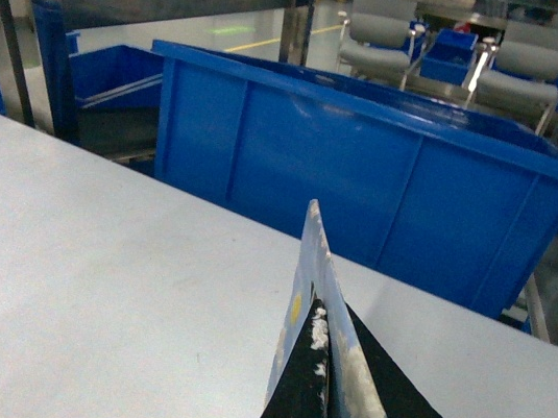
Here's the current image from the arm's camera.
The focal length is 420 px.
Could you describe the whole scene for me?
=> A pale, flat work surface stretches across the view, with a dark gripper at the bottom edge and a thin, light-coloured piece of something standing up by it. Behind the surface is a large blue container, and farther back there are grey seats or padded frames and a pale floor with a yellow line.
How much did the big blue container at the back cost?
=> Can't tell from the photo.
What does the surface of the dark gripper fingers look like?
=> Black with worn, pale speckled patches.
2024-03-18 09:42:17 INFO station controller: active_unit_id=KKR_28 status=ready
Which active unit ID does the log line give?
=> KKR_28
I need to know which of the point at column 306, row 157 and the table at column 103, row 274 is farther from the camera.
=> The point at column 306, row 157.
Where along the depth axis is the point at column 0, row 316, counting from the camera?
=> ~27.9 cm.
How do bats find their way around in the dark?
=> Many bats use echolocation, making high-pitched calls and listening for the echoes.
